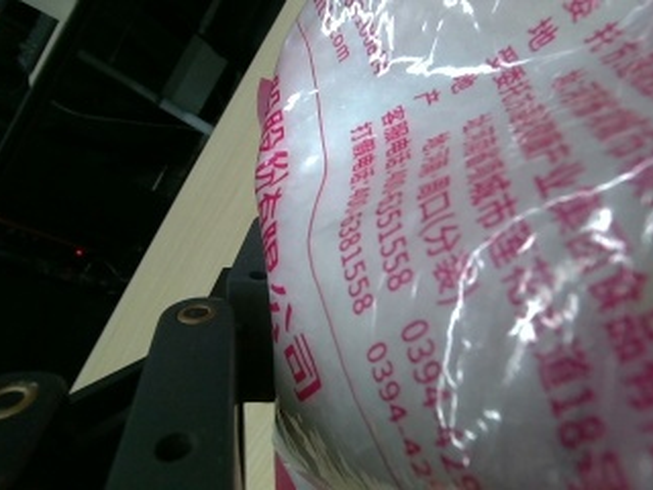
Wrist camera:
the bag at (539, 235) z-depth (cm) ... 5.2
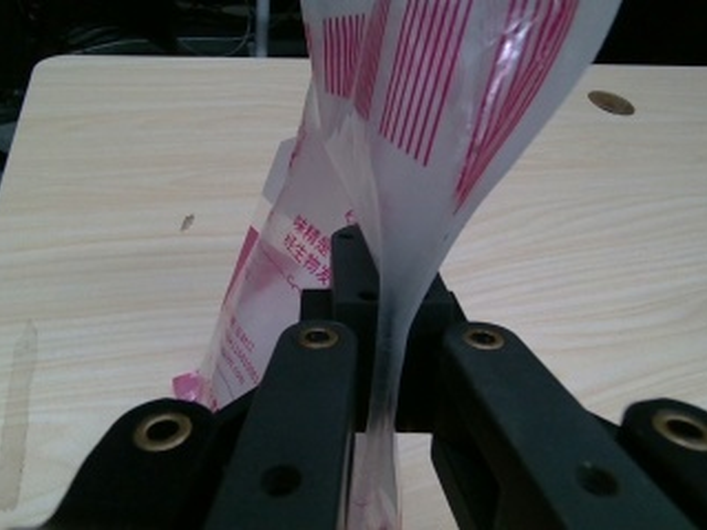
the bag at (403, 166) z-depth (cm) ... 8.4
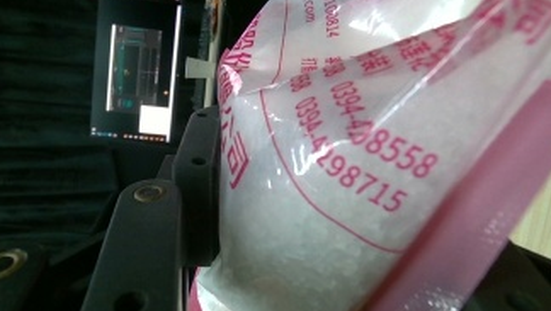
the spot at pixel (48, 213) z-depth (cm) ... 200.0
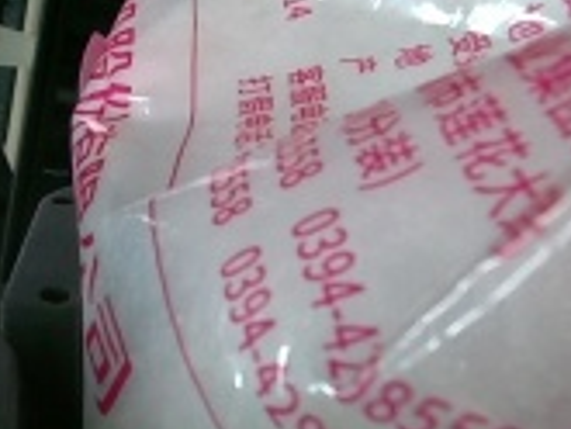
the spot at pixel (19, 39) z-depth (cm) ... 122.3
